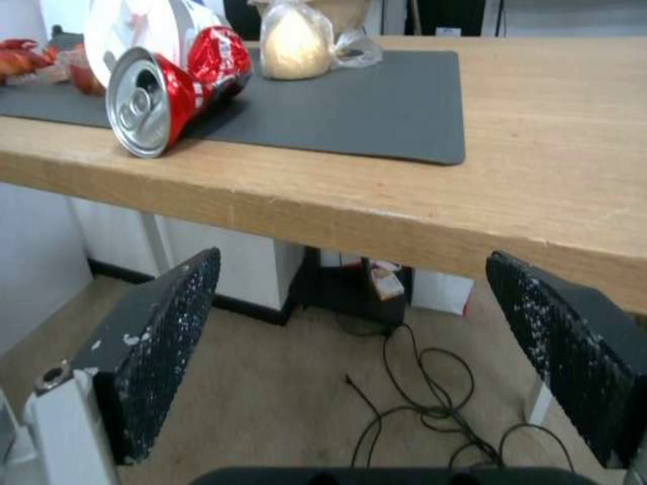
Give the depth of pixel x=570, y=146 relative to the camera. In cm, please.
I'd estimate 20.5 cm.
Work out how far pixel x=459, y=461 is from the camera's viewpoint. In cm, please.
84.0 cm from the camera.
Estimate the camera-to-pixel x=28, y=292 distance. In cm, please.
It's roughly 114.5 cm from the lens.
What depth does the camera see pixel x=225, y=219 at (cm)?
Close to 18.4 cm.
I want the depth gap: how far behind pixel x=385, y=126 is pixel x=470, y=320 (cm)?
By about 93.2 cm.
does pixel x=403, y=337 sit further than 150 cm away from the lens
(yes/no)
No
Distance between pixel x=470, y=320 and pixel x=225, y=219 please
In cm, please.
Looks like 116.1 cm.
